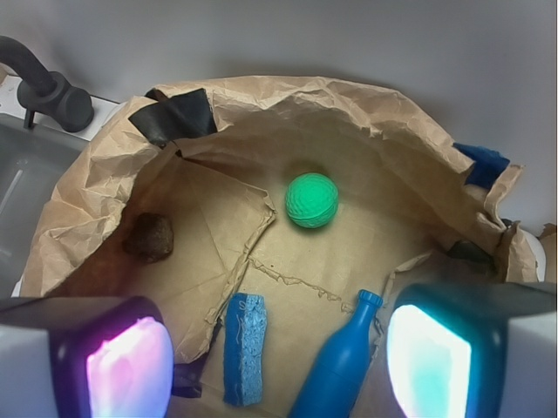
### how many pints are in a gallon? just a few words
eight pints

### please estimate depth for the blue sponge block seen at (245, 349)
17.7 centimetres.

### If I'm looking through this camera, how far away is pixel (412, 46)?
14.2 centimetres.

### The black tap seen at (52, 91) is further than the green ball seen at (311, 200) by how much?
3.9 centimetres.

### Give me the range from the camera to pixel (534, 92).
13.4 centimetres.

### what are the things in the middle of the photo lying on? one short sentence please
they're lying on crumpled, torn brown paper.

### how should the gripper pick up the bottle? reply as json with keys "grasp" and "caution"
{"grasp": "close the fingers around the sides of the body or just below the cap", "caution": "grip firmly enough that it doesn't slip, but don't crush it"}

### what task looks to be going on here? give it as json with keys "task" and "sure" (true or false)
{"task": "probably picking up or sorting loose items with a gripper", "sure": false}

